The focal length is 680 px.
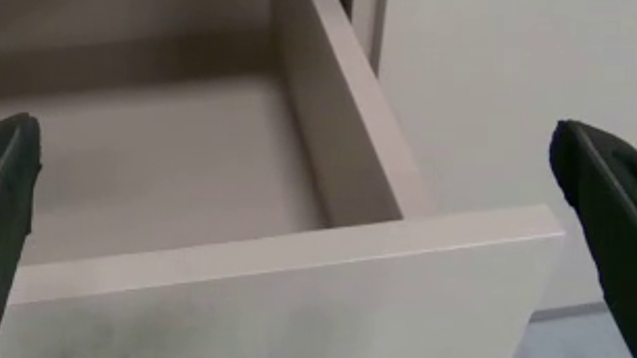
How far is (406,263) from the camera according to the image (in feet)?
0.831

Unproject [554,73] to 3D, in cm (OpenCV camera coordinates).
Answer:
(17.0, -7.7, 51.1)

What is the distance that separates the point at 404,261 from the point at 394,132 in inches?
4.36

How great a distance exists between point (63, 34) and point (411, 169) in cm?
37.8

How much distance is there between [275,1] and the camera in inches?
21.90

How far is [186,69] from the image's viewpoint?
563mm

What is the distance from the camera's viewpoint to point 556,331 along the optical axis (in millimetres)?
803

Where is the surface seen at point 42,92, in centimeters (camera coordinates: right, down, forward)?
(-22.9, -7.2, 53.7)

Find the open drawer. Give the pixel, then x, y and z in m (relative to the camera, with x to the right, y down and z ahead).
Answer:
(357, 94), at (0.019, -0.045, 0.364)

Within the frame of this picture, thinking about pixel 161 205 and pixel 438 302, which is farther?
pixel 161 205

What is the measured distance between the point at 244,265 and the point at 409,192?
0.349 ft

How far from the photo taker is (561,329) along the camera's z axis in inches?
31.61

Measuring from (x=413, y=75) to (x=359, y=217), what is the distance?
5.65 inches

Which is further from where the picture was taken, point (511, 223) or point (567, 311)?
point (567, 311)

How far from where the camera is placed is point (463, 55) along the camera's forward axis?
0.479 m

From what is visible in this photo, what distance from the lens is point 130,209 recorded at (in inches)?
18.10

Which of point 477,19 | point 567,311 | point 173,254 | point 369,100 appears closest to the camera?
point 173,254

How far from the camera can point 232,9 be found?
58.8 centimetres
